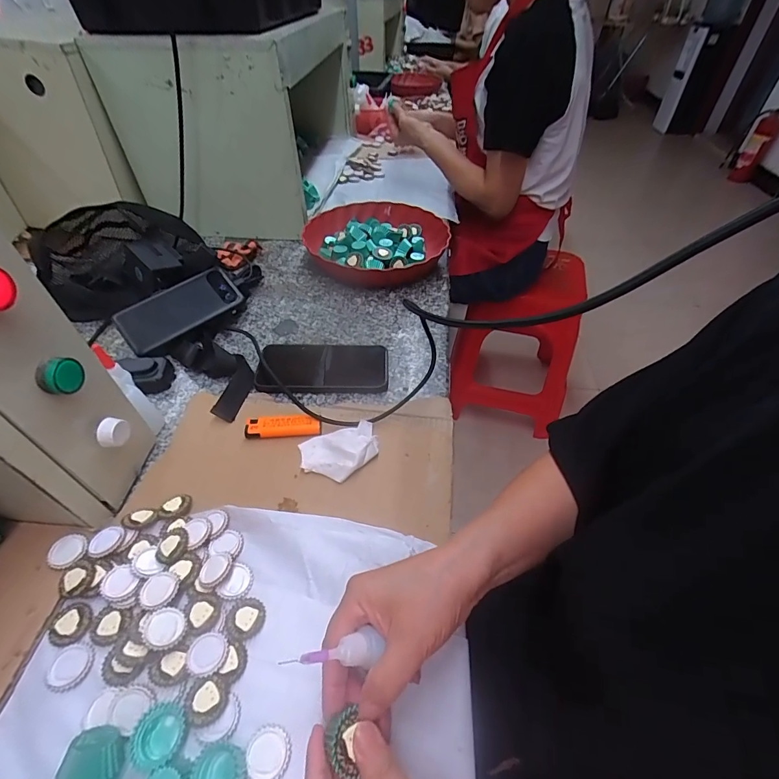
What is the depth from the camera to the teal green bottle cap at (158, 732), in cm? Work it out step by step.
Opposite edges: (178, 704), (137, 768)
Actual size across the view ≈ 4.9 cm
Apparent size = √((178 - 137)² + (768 - 704)²) = 76 px
Focal length ≈ 400 px
Distance from the camera = focal length · actual size / apparent size = 400 · 4.9 / 76 = 25.8 cm
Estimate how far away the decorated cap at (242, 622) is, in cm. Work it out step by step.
Opposite edges: (244, 598), (244, 641)
Actual size across the view ≈ 3.2 cm
Apparent size = 641 - 598 = 43 px
Distance from the camera = focal length · actual size / apparent size = 400 · 3.2 / 43 = 29.8 cm
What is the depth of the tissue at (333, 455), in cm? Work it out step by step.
Opposite edges: (300, 467), (378, 441)
Actual size across the view ≈ 8.4 cm
Apparent size = √((378 - 300)² + (467 - 441)²) = 82 px
Distance from the camera = focal length · actual size / apparent size = 400 · 8.4 / 82 = 41.0 cm
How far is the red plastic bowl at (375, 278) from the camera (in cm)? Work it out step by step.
Opposite edges: (302, 243), (449, 243)
Actual size across the view ≈ 26.2 cm
Apparent size = 449 - 302 = 147 px
Distance from the camera = focal length · actual size / apparent size = 400 · 26.2 / 147 = 71.3 cm
